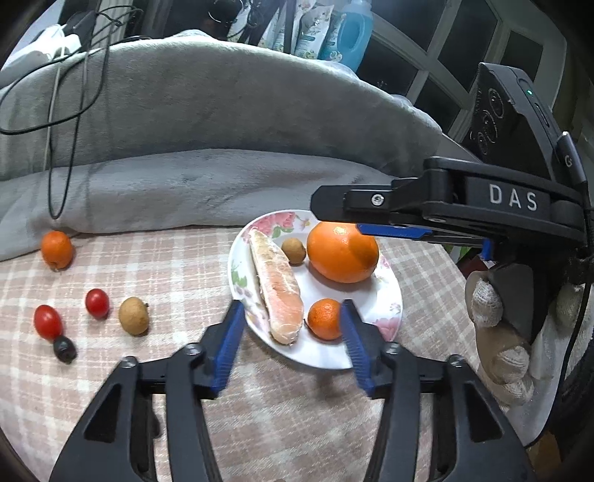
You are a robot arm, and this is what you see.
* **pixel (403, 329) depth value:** 23.3 centimetres
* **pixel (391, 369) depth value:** 6.4 centimetres
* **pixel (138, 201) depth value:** 19.1 centimetres
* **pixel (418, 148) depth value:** 34.4 centimetres
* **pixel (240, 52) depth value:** 16.3 centimetres
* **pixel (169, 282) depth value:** 19.1 centimetres
